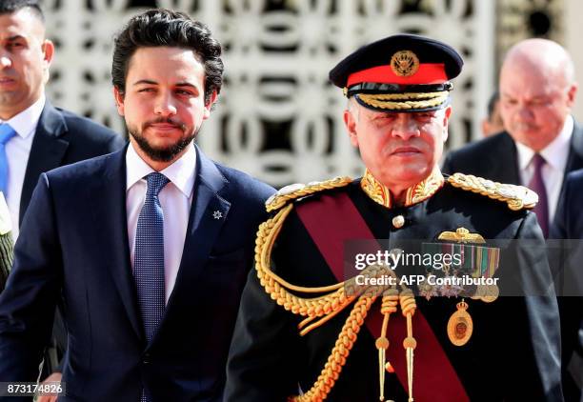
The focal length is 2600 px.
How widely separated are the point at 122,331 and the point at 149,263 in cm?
21

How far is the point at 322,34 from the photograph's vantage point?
54.4 ft

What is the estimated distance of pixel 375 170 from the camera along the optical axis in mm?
6793

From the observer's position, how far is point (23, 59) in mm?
9516

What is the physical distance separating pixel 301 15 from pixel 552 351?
10158 millimetres

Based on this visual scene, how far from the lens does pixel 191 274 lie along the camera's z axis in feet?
24.3

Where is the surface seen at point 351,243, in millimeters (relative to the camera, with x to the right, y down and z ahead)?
(160, 112, 6883)

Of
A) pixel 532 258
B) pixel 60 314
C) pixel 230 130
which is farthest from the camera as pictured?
pixel 230 130

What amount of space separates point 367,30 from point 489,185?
9.67 meters

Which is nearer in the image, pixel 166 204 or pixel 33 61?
pixel 166 204

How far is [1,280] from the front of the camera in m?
8.41

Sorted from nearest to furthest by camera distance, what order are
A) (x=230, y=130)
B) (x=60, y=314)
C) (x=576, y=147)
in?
1. (x=60, y=314)
2. (x=576, y=147)
3. (x=230, y=130)

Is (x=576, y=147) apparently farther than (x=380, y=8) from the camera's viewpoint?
No

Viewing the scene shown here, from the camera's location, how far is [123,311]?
24.2ft

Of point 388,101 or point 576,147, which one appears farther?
point 576,147

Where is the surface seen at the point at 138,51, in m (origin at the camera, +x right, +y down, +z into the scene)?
(-0.45, -0.44, 7.64)

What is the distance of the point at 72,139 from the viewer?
938cm

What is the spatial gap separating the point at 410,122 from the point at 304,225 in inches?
19.7

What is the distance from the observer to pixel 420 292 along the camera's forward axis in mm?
6742

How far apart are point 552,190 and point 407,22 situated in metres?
5.27

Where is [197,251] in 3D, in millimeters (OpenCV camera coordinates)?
(-270, 146, 7457)

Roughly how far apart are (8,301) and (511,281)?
1.65m

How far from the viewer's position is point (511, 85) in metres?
11.9
